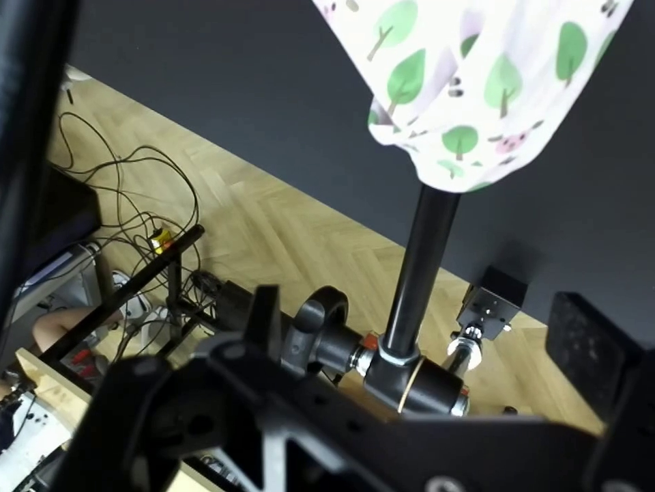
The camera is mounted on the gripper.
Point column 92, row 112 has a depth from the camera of 207.7 cm.
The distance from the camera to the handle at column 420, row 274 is 27.7 cm.
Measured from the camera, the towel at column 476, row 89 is 15.5 cm away.
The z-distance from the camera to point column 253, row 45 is 50.9 cm.
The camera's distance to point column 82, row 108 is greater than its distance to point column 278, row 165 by 150.3 cm.
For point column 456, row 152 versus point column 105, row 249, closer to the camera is point column 456, row 152.
